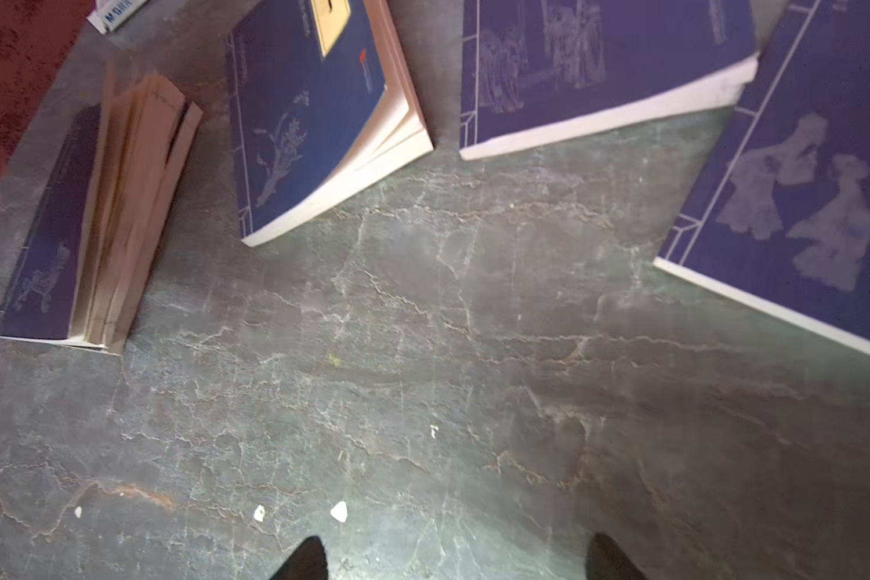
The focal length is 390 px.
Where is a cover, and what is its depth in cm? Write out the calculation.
Position in the image: (36, 312)
Edges: (28, 338), (97, 132)
Size in the image = sqrt((97 - 28)**2 + (338 - 132)**2) = 217 px
Real size ~ 15.3 cm
Distance = focal length * real size / size in the image = 390 * 15.3 / 217 = 27.5 cm
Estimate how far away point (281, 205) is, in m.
0.236
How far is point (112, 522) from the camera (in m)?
0.236
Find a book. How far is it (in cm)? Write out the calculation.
Position in the image: (573, 65)
Edges: (462, 78), (751, 78)
Size in the image = 751 - 462 = 289 px
Real size ~ 13.5 cm
Distance = focal length * real size / size in the image = 390 * 13.5 / 289 = 18.2 cm
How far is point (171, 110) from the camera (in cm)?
28.3
